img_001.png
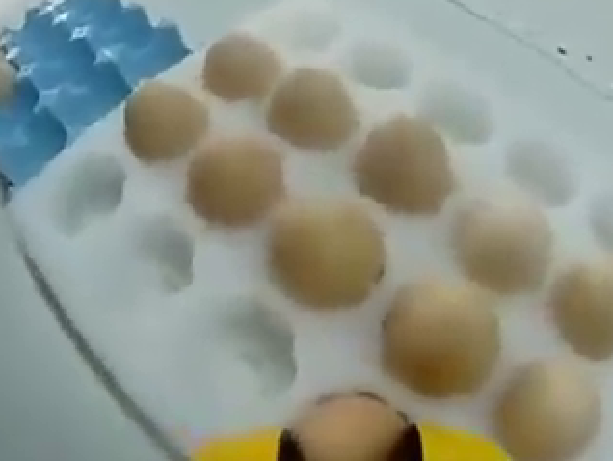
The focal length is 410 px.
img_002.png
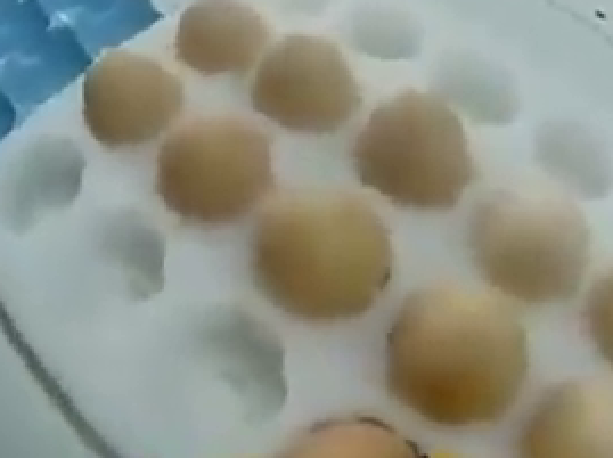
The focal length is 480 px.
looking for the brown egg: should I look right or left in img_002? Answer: Right.
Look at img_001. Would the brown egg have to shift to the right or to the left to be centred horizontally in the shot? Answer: Left.
